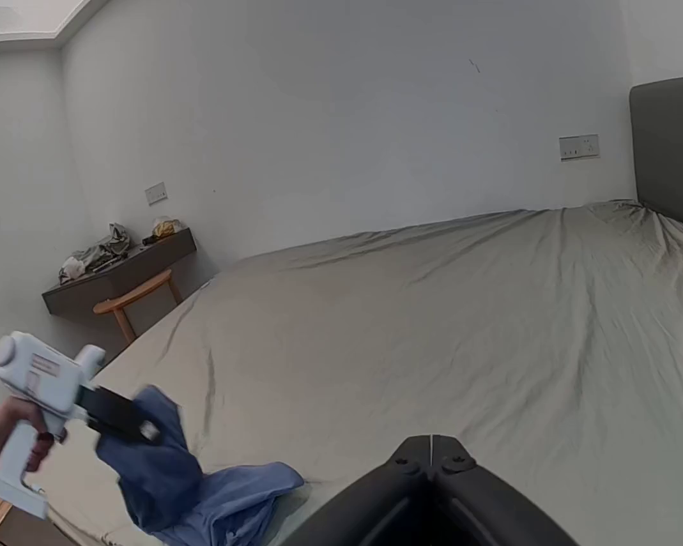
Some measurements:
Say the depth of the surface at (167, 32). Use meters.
1.61
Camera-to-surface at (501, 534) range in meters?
0.05
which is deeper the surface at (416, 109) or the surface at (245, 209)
surface at (245, 209)
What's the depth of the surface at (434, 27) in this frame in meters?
1.24
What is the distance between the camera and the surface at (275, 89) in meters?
1.56
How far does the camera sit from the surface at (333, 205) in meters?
1.68
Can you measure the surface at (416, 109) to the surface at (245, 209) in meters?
0.97
